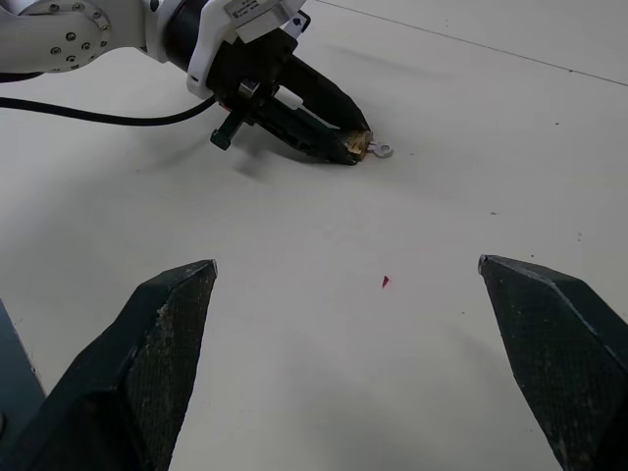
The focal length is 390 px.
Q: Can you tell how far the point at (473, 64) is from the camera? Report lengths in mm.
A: 295 mm
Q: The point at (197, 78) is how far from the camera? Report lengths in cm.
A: 22.6 cm
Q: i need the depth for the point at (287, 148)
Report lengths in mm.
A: 265 mm
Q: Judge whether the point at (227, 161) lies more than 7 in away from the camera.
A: yes
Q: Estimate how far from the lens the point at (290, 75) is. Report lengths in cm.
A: 25.5 cm
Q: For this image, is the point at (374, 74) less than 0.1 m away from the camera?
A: no
